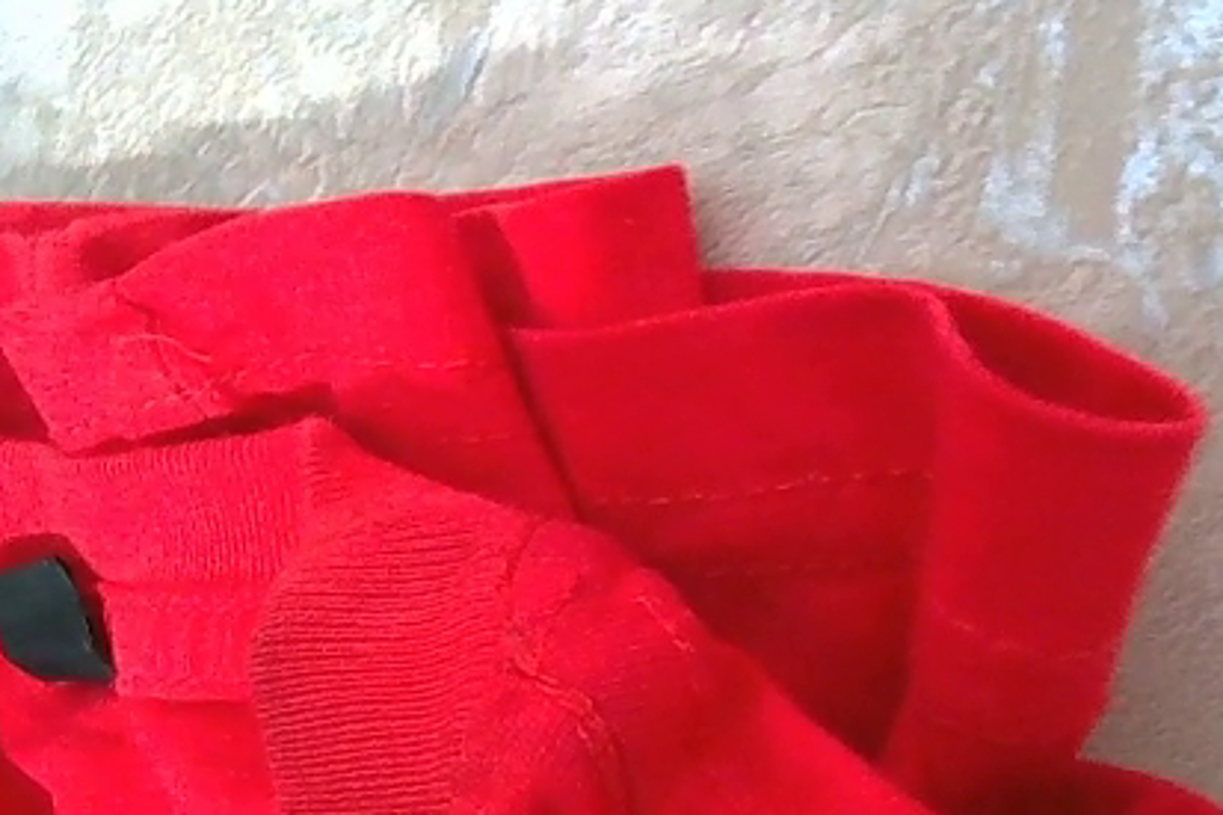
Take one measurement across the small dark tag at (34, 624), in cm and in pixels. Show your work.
Real size ≈ 1.3 cm
Edges: (8, 571), (62, 679)
Size in the image = √((62 − 8)² + (679 − 571)²) = 121 px
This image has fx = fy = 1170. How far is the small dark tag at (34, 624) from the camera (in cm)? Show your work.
Distance = focal length × real size / size in the image = 1170 × 1.3 / 121 = 12.6 cm
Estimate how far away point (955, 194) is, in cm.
8.9
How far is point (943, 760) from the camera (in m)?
0.080
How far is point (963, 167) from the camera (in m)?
0.088
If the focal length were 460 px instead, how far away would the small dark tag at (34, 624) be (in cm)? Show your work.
Distance = focal length × real size / size in the image = 460 × 1.3 / 121 = 4.9 cm
